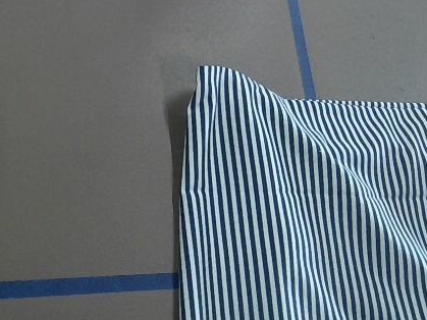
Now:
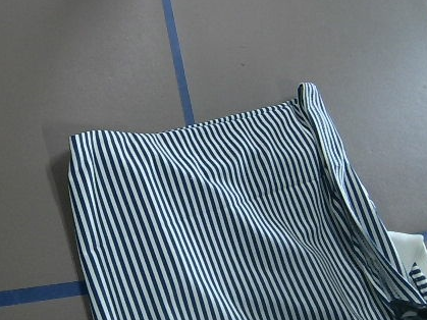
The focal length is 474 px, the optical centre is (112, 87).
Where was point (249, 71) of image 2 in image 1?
[379, 45]
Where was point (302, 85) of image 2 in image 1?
out of view
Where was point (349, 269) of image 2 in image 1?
out of view
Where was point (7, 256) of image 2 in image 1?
[107, 238]
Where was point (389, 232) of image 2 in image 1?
out of view
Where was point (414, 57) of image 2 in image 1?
out of view
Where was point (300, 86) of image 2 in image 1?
out of view
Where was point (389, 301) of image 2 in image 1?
out of view
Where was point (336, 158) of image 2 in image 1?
out of view
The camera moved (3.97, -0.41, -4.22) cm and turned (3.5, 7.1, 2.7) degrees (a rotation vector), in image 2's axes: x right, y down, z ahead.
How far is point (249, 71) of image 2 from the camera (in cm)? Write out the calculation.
Match in image 1: (379, 45)
Lens distortion: small
Corrected for the turn = (379, 45) rotated by (-3.5, -7.1, -2.7) degrees = (304, 65)
Shift in x = 304 − 249 = 55 px
Pixels from centre = 304 − 112 = 192 px
Depth = (focal length × move right − pixels from centre × move ahead) / shift = (474 × 3.97 − 192 × (-4.22)) / 55 = (1881.78 − (-810.24)) / 55 = 2692.02 / 55 = 48.9 cm
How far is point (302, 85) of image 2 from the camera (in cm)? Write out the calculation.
Match in image 1: out of view, so can't triangulate
Estimated depth ≈ 47.5 cm
